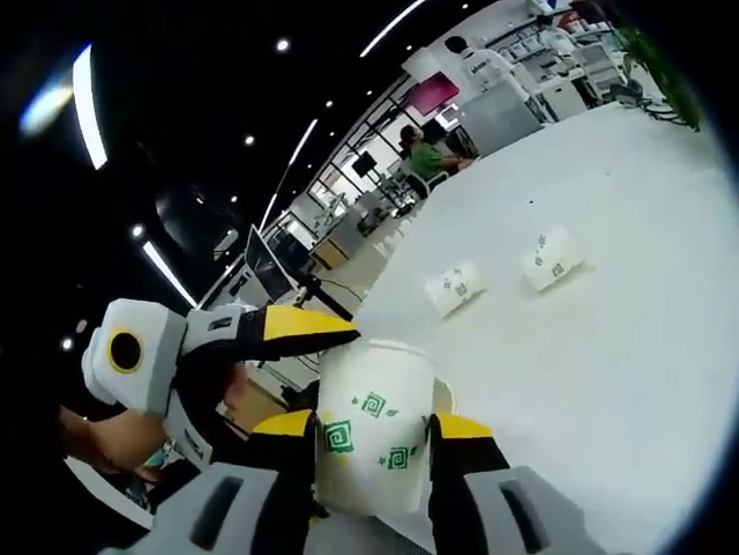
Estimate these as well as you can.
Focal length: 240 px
From where the picture was taken, the spot at (348, 242) is about 516.0 cm away.
From where the picture was taken, the cup located at (371, 429) is about 8.9 cm away.
From where the picture was taken, the spot at (389, 140) is about 468.3 cm away.
From where the picture was taken, the spot at (280, 182) is about 465.5 cm away.
